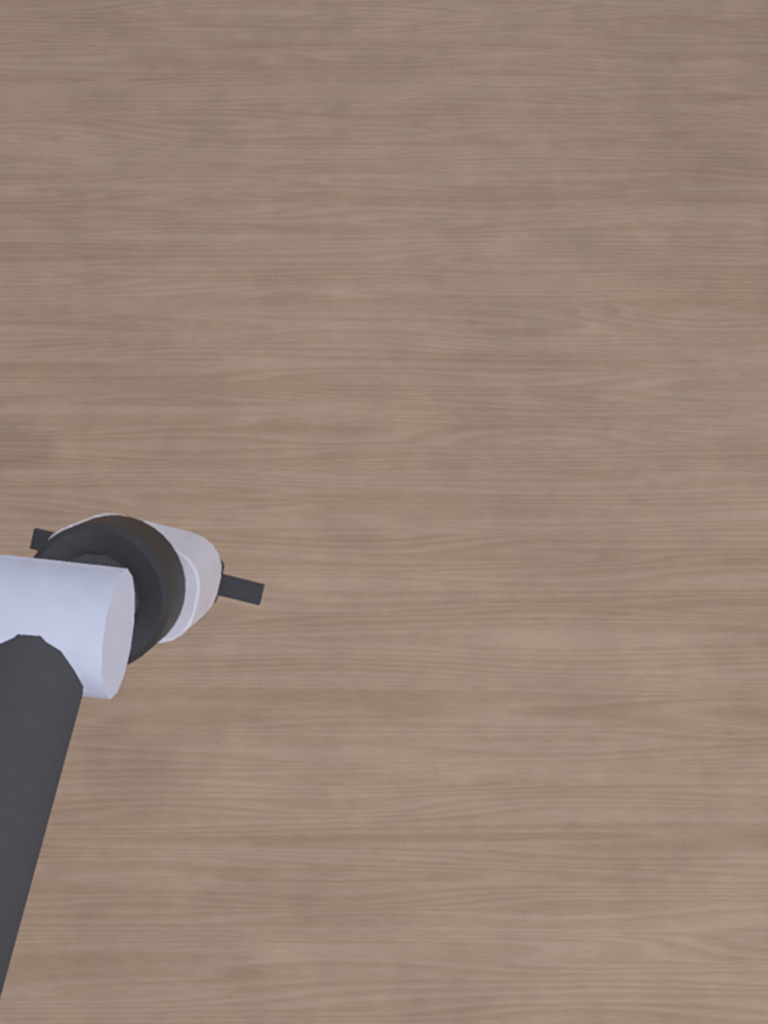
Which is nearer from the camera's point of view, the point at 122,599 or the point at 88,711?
the point at 122,599

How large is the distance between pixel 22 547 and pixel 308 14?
572 millimetres

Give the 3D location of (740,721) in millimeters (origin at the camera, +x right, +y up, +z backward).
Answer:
(228, -134, -944)

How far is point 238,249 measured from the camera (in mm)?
1148

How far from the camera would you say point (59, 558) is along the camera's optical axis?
2.192 ft

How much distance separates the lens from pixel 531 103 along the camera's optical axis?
4.060 feet

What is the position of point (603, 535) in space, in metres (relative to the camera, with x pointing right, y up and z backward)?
(0.151, -0.016, -1.016)

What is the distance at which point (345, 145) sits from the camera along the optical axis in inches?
47.58

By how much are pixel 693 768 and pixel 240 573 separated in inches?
12.70

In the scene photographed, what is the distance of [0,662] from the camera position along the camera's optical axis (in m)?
0.57

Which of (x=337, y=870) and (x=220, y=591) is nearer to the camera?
(x=220, y=591)

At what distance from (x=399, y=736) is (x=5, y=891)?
0.44 m

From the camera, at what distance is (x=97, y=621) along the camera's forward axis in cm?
57.3

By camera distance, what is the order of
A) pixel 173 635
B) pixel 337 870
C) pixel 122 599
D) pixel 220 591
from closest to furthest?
pixel 122 599
pixel 173 635
pixel 220 591
pixel 337 870

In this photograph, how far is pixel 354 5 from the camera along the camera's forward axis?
4.262 ft

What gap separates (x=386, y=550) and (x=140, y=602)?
358 millimetres

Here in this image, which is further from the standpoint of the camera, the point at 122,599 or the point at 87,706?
the point at 87,706

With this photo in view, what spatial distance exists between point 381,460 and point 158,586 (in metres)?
0.40

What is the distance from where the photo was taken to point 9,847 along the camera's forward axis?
1.725ft

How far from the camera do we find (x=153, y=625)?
0.67 metres

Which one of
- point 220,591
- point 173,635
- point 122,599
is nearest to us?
point 122,599

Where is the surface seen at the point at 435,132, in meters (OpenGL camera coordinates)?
(0.043, 0.313, -1.218)

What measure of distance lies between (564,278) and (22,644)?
2.207ft
